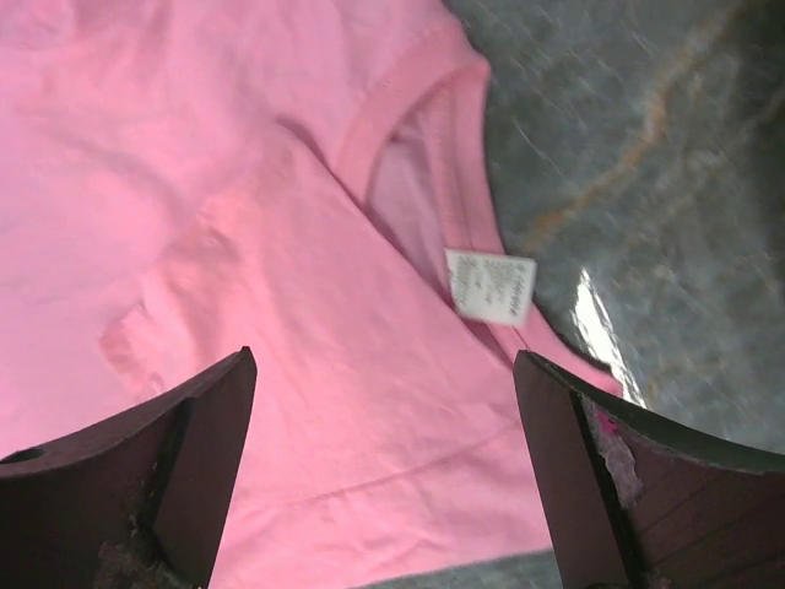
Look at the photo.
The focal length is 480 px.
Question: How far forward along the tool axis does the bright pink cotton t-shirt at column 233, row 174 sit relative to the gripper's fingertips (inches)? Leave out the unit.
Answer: 4.9

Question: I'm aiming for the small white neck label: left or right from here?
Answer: right

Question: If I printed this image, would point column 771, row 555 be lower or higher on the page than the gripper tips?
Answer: lower

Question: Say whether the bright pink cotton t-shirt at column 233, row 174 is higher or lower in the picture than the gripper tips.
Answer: higher

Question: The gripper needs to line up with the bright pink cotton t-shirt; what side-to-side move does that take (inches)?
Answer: 3.0 to the left

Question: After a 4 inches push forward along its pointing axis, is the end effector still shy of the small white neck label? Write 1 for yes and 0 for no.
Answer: 0

